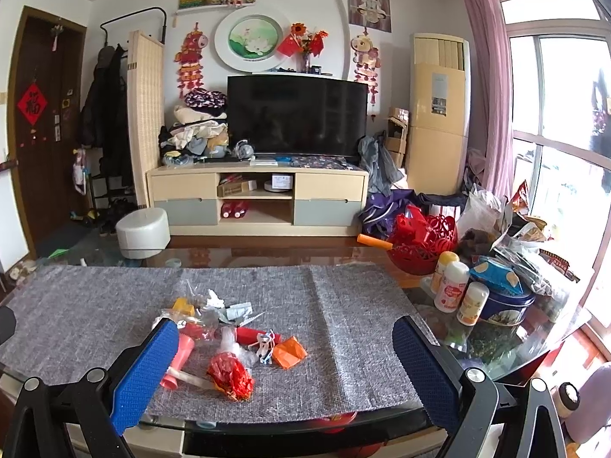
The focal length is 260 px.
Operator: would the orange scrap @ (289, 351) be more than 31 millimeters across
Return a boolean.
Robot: true
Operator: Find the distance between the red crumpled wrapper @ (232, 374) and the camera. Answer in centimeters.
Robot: 31.5 centimeters
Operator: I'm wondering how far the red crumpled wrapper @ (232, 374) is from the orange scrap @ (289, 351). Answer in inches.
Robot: 4.1 inches
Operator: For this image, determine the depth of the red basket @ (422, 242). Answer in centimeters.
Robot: 58.7 centimeters
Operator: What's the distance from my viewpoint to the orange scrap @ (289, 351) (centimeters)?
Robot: 38.5 centimeters
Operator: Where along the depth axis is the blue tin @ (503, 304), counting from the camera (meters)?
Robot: 0.408 meters
